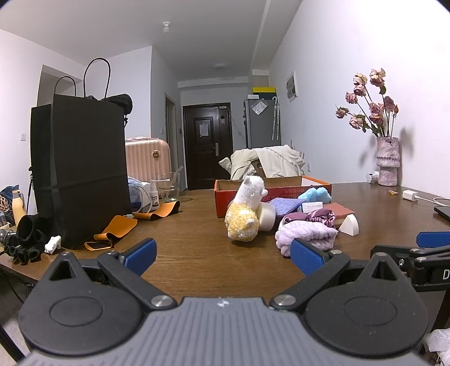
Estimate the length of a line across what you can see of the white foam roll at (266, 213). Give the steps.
Real span ≈ 5.8 cm
Opposite edges: (266, 202), (266, 231)
Apparent span = 231 − 202 = 29 px
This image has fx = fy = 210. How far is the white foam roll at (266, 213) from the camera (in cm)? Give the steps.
Depth = focal length × real span ÷ apparent span = 210 × 5.8 ÷ 29 = 42.0 cm
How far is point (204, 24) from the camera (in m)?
2.244
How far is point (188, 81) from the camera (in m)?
4.540
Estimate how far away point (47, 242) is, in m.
0.334
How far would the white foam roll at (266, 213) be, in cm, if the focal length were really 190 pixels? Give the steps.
Depth = focal length × real span ÷ apparent span = 190 × 5.8 ÷ 29 = 38.0 cm
